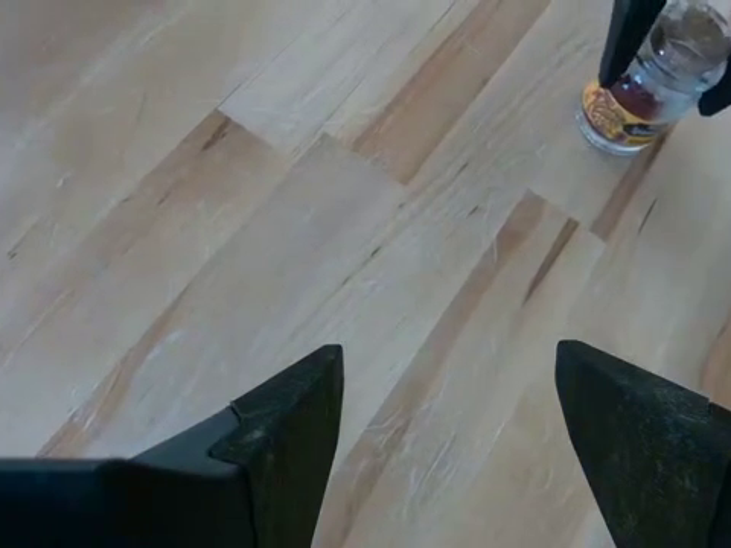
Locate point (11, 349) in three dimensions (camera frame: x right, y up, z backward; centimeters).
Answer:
(-12.7, -2.7, -18.4)

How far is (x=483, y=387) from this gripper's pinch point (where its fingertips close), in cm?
9.1

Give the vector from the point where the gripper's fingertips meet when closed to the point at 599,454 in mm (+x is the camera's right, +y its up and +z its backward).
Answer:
(23, -12, 25)

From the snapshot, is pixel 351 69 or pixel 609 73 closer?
pixel 609 73

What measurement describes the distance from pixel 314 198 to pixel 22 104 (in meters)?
0.126

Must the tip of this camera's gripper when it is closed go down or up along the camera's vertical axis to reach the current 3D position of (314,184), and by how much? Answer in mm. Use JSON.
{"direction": "up", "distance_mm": 58}

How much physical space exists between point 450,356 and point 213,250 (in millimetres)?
103

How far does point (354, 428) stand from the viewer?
18.4 cm

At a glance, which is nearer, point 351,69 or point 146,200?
point 146,200

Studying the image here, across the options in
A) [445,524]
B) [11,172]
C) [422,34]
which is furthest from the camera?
[422,34]

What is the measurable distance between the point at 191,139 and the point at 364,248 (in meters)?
0.087

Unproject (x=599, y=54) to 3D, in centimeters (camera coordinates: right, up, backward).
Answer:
(11.9, 11.2, -24.3)

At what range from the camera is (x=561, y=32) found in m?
0.245

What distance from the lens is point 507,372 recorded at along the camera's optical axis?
0.636 ft

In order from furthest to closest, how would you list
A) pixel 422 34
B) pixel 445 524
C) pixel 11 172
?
pixel 422 34 > pixel 11 172 > pixel 445 524

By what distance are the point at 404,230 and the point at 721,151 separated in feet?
0.551

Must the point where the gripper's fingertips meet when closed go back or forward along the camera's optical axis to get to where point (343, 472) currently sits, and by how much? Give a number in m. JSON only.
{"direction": "forward", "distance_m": 0.071}

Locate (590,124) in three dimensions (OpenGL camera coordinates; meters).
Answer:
(0.104, 0.070, -0.222)

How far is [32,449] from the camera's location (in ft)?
0.574

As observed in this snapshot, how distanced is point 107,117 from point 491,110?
0.168m

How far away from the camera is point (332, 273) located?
200 millimetres

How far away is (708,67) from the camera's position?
173 mm

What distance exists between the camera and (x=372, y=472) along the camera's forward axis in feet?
0.590

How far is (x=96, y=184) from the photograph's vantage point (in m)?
0.204

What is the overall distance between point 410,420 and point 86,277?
0.134m

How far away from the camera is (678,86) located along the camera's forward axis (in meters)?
0.181
